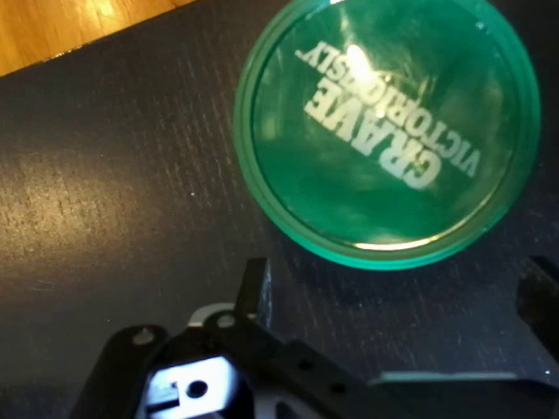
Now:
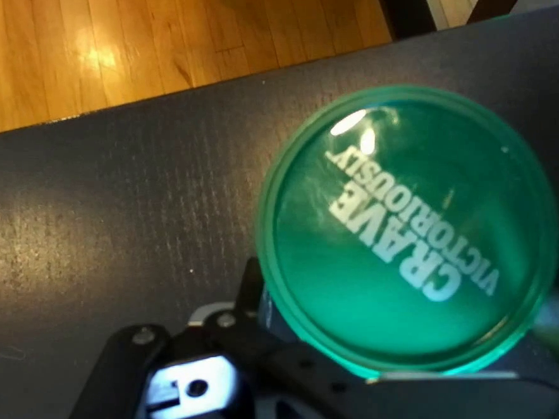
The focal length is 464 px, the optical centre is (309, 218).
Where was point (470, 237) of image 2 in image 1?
[449, 121]
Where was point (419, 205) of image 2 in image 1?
[395, 94]
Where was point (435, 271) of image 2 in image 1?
[415, 159]
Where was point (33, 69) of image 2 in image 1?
[33, 27]
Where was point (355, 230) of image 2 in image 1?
[332, 127]
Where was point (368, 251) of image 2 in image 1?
[347, 147]
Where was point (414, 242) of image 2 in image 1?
[392, 133]
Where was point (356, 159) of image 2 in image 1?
[327, 55]
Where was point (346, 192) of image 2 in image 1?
[320, 90]
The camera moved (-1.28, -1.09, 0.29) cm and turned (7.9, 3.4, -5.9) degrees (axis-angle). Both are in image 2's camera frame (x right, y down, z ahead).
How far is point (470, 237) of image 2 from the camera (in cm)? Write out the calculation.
In image 1: (449, 121)
Lens distortion: small
With the camera's turn undone = (449, 121) rotated by (-7.9, -3.4, 5.9) degrees = (423, 200)
Disparity in x = 423 - 470 = -47 px
Pixels from centre = 423 - 309 = 114 px
Depth = (focal length · move right - pixels from centre · move ahead) / disparity = (464 · (-1.28) - 114 · 0.29) / (-47) = (-593.92 - 33.06) / (-47) = -626.98 / (-47) = 13.3 cm
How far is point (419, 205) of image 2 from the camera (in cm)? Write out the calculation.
In image 1: (395, 94)
Lens distortion: small
With the camera's turn undone = (395, 94) rotated by (-7.9, -3.4, 5.9) degrees = (374, 169)
Disparity in x = 374 - 419 = -45 px
Pixels from centre = 374 - 309 = 65 px
Depth = (focal length · move right - pixels from centre · move ahead) / disparity = (464 · (-1.28) - 65 · 0.29) / (-45) = (-593.92 - 18.85) / (-45) = -612.77 / (-45) = 13.6 cm
